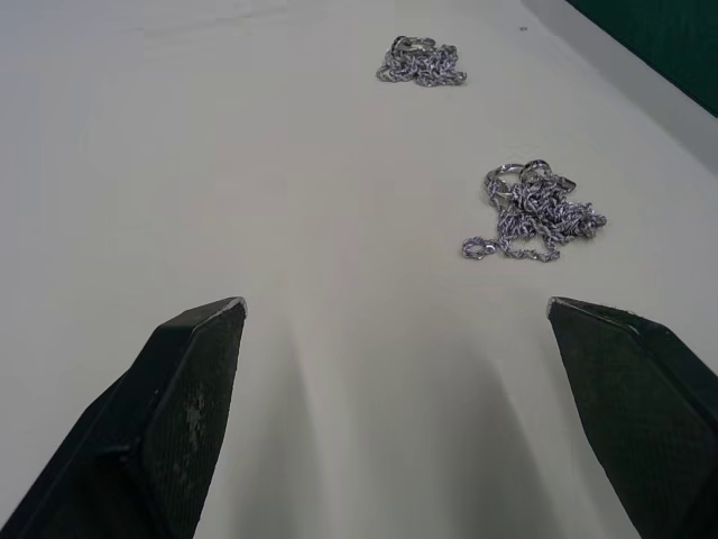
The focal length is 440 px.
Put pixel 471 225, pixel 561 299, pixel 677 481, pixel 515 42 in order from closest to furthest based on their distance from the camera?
pixel 677 481
pixel 561 299
pixel 471 225
pixel 515 42

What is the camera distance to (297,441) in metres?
0.12

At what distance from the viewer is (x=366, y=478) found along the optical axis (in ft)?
0.36

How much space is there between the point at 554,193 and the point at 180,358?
14.1 centimetres

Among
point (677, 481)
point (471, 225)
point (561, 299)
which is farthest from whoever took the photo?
point (471, 225)

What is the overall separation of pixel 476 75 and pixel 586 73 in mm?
51

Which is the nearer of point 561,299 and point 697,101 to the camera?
point 561,299

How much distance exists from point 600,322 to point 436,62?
6.95 inches

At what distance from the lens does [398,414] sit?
0.12 m

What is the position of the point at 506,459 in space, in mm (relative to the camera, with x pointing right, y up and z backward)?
(37, -48, -111)

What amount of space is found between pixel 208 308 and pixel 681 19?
8.80 inches

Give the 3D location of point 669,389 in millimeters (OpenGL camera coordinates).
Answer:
(45, -17, -63)

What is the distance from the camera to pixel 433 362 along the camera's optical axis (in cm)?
12.9

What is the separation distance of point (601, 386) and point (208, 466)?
72mm

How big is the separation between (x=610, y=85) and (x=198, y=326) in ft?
0.70

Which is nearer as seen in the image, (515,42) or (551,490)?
(551,490)

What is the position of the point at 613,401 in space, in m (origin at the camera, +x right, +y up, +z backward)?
(0.044, -0.023, -0.077)

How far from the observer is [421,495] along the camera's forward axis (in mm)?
107

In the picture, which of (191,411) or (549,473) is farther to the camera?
(549,473)

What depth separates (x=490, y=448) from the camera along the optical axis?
0.370 feet

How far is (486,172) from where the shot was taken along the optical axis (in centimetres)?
17.4

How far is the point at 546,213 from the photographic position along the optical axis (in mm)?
154

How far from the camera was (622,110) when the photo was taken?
0.19 m
